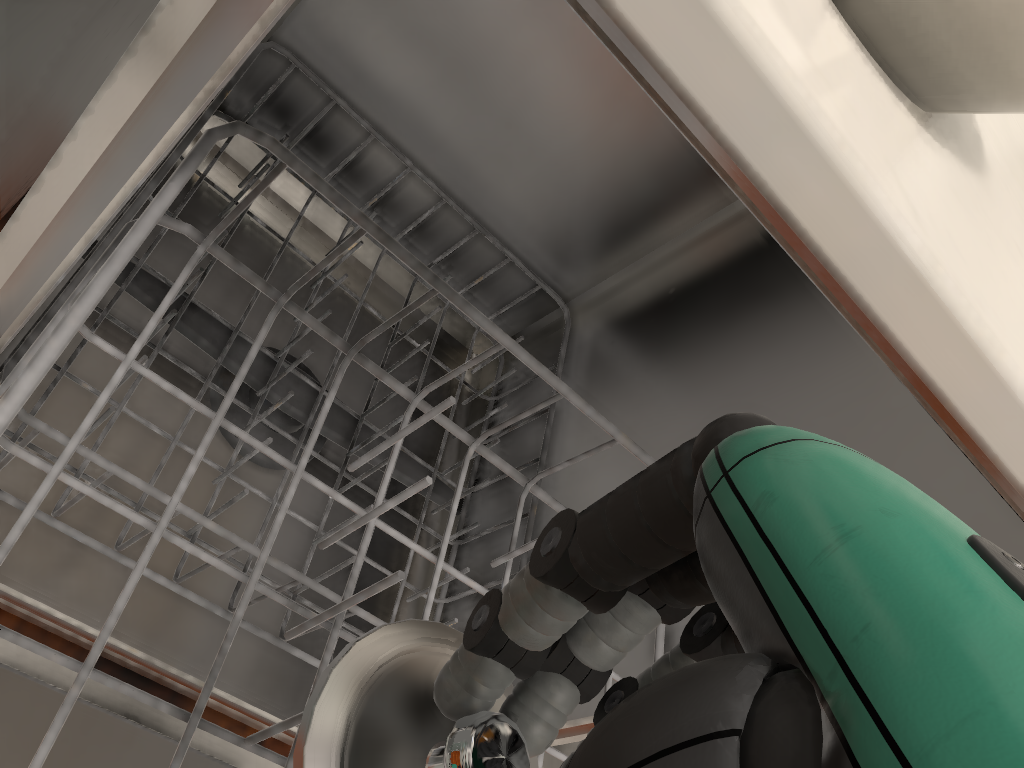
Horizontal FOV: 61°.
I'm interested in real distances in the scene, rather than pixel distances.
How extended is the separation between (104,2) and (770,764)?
509mm

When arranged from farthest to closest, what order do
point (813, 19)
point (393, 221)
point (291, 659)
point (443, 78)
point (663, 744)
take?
point (393, 221) > point (443, 78) > point (291, 659) > point (813, 19) > point (663, 744)

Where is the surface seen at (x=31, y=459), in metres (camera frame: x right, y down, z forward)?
(-0.181, 0.028, 0.326)

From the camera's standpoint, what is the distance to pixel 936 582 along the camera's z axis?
0.092 metres

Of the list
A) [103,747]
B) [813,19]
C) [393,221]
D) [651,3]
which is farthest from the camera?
[393,221]

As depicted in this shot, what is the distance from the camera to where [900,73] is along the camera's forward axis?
0.259 metres

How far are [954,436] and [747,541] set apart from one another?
24.6 cm

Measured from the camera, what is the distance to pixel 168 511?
1.155 feet

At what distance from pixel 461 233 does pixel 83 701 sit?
20.85 inches

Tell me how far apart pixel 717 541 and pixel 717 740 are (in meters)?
0.032

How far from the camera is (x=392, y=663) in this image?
0.192 metres

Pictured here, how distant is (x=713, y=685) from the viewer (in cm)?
9.7

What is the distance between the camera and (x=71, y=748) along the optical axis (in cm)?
54.6

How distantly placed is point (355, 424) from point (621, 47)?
0.598 m

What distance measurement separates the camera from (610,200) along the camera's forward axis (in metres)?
0.820

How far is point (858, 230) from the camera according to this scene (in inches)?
7.95

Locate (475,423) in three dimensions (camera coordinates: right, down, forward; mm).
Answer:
(-35, 38, 838)

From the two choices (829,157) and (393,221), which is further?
(393,221)

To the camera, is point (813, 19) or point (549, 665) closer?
point (549, 665)

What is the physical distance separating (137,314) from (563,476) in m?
0.386

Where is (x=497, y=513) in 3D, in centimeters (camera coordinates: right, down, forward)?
(-1.3, 11.9, 79.8)

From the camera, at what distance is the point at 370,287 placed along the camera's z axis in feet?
3.085

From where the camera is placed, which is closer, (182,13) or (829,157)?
(829,157)
